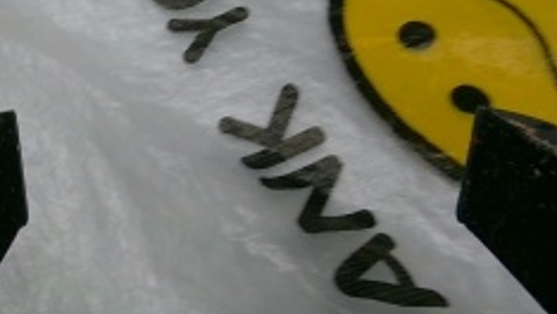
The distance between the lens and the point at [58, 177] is 15.6cm.
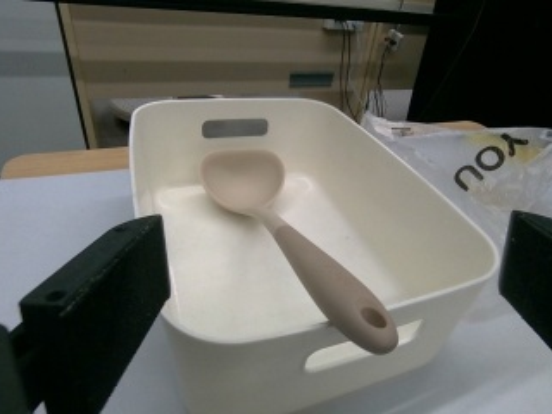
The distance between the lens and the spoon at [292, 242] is 21.9cm.
